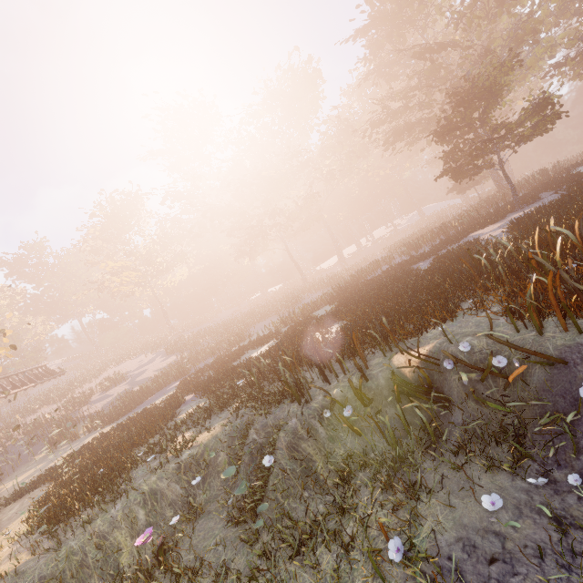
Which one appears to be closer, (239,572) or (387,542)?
(387,542)

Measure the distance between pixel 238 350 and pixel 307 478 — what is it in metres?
17.6

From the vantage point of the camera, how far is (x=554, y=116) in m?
16.1

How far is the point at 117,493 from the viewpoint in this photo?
7.62m

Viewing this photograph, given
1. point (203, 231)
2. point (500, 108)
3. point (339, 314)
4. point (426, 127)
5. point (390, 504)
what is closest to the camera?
point (390, 504)

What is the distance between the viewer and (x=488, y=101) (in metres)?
18.3

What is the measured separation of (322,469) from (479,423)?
123 inches

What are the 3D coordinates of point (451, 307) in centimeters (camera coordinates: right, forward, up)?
(423, 772, -42)

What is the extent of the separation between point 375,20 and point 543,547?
4001 centimetres

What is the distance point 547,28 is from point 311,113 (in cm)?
3335

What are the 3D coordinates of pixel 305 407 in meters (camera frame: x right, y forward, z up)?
(0.34, 7.01, -2.79)

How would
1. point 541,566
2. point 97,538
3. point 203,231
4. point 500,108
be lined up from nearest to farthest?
1. point 541,566
2. point 97,538
3. point 500,108
4. point 203,231

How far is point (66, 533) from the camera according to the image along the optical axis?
7.22 m

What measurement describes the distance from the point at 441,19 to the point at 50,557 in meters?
50.6

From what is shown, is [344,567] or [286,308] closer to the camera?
[344,567]

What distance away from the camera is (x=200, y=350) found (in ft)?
117

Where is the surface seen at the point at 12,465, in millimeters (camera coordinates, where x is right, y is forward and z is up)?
(-21895, 22859, -13608)

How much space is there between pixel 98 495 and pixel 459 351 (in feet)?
32.5

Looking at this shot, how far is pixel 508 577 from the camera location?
10.0ft

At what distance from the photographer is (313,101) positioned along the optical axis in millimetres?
51000

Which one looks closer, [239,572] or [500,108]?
[239,572]

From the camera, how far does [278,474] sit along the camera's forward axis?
5.86 meters

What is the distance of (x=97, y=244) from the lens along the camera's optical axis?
1916 inches
